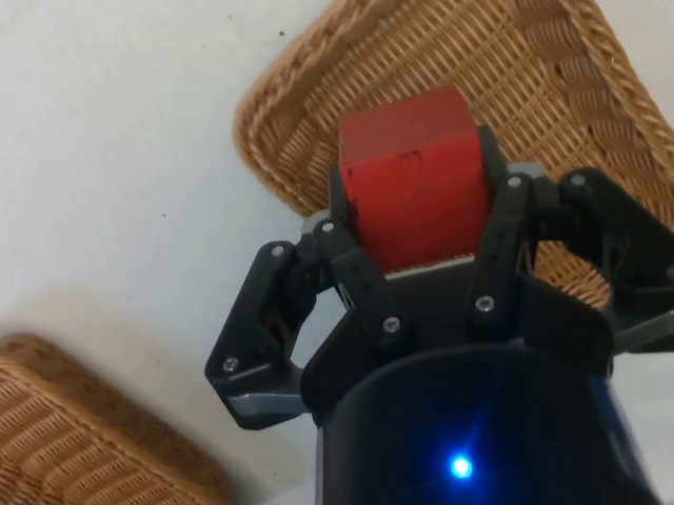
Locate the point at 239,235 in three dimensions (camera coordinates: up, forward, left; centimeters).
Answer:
(2.1, 46.4, 7.2)

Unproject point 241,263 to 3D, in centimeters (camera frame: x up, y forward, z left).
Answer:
(0.0, 47.8, 7.3)

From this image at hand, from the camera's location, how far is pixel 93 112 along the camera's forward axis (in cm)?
41.2

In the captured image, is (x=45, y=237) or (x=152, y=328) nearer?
(x=45, y=237)

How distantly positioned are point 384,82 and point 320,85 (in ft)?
0.13

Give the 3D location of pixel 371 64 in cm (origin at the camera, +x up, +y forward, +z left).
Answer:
(11.8, 38.1, -1.9)

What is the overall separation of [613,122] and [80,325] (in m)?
0.41

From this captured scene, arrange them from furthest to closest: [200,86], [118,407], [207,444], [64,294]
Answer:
[207,444] → [118,407] → [64,294] → [200,86]

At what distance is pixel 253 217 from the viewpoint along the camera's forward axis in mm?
455

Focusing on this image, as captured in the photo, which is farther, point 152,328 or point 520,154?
point 152,328

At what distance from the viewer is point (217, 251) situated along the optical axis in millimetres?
473

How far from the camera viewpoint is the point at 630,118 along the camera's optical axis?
1.162 ft

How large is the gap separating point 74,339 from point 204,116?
229mm

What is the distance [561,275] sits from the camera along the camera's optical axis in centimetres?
45.5

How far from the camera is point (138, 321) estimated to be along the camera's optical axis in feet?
1.67

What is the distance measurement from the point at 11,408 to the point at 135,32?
13.83 inches

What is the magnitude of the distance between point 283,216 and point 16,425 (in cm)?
32.0

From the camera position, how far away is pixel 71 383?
1.675 ft

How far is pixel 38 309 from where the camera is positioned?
50.4 cm

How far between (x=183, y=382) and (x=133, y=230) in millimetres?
153

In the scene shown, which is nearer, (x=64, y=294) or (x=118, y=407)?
(x=64, y=294)

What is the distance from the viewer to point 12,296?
19.53 inches

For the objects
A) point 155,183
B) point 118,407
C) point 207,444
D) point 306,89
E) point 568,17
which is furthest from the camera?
point 207,444
